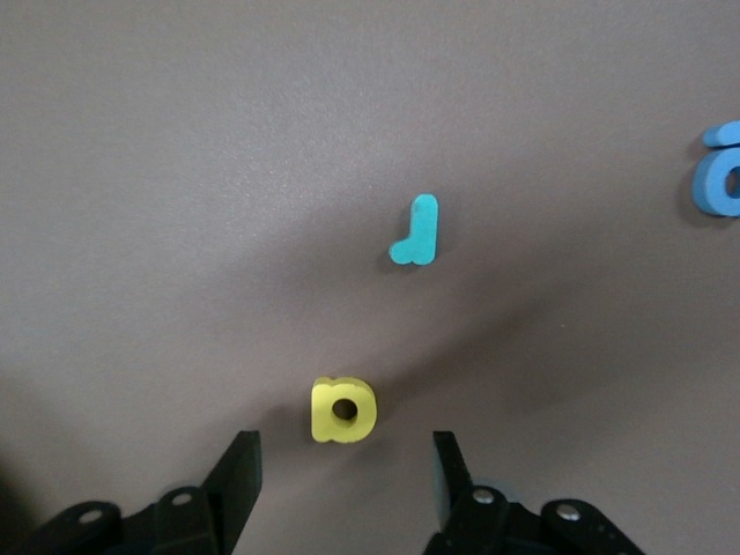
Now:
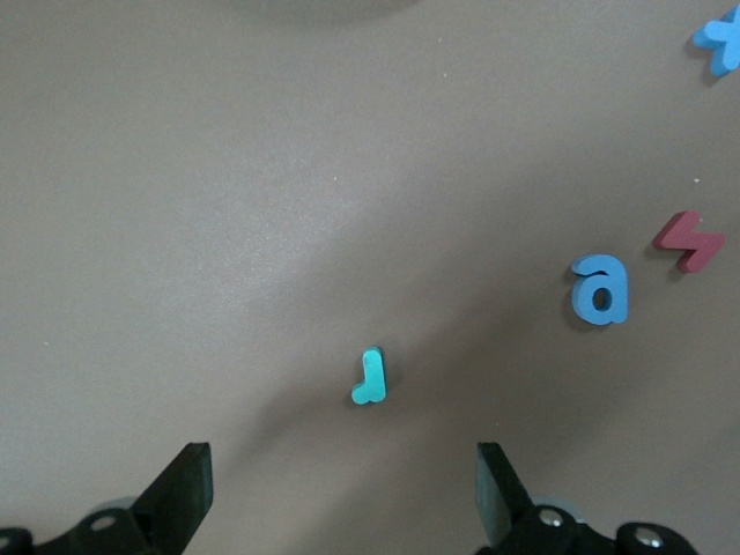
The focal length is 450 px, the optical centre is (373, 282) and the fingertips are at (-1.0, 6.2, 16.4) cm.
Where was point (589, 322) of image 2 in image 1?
[711, 212]
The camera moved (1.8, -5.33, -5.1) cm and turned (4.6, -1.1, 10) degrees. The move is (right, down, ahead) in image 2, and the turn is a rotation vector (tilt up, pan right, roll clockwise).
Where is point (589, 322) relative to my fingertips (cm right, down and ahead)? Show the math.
Same point in image 1: (711, 212)
Lens distortion: small
With the camera's turn undone = (711, 212) rotated by (-4.6, 1.1, -10) degrees = (705, 190)
Disparity in y = 190 - 322 = -132 px
Pixels from centre = 190 - 282 = -92 px
Depth = (focal length * move down - pixels from centre * move ahead) / disparity = (450 * (-5.33) - (-92) * (-5.1)) / (-132) = (-2398.5 - 469.2) / (-132) = -2867.7 / (-132) = 21.7 cm
Right of the camera = (x - centre x) * depth / focal length = (589 - 373) * 21.7 / 450 = 10.4 cm
Down from the camera = (y - centre y) * depth / focal length = (322 - 282) * 21.7 / 450 = 1.9 cm
Offset = (right, down, depth) - fingertips = (10.4, 1.9, 21.7) - (-1.0, 6.2, 16.4) = (11.4, -4.3, 5.3) cm
Between the fingers? no
